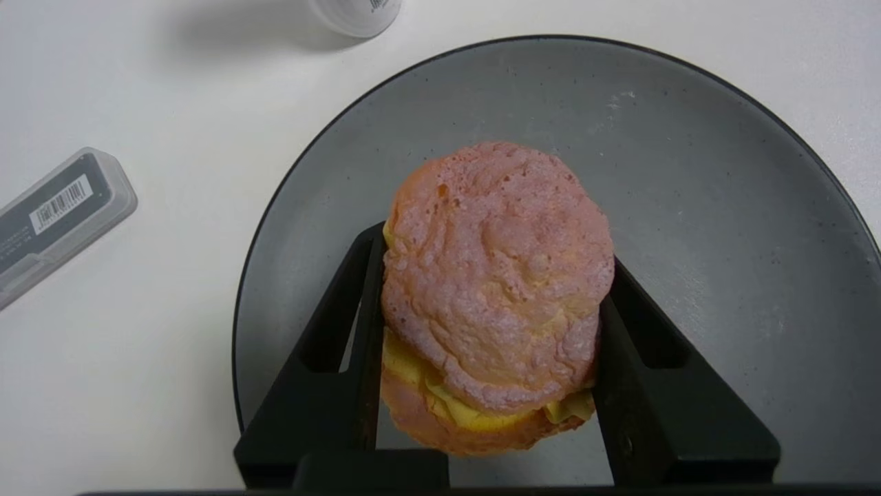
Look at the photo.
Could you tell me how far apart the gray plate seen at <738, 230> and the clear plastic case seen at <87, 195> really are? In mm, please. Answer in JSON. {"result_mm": 292}
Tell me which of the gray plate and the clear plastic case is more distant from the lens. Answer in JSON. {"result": "clear plastic case"}
